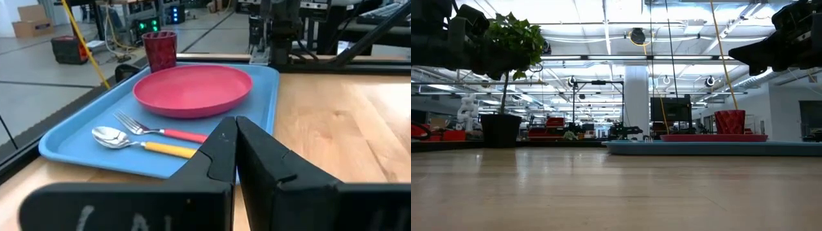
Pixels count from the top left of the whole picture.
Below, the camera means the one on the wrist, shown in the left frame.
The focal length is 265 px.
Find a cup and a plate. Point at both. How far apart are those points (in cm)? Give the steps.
Cup: at (159, 51), depth ≈ 65.8 cm
Plate: at (192, 90), depth ≈ 60.6 cm
Difference across the image ≈ 12.9 cm
Depth difference = 65.8 - 60.6 = 5.2 cm
Straight-line distance = sqrt(difference across the image^2 + depth difference^2) = sqrt(12.9^2 + 5.2^2) = 13.9 cm
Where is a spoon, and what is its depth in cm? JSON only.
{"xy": [111, 137], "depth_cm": 41.3}
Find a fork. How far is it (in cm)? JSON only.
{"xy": [162, 132], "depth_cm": 44.0}
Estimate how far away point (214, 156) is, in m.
0.071
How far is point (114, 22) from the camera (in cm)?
494.0
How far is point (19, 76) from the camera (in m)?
3.641
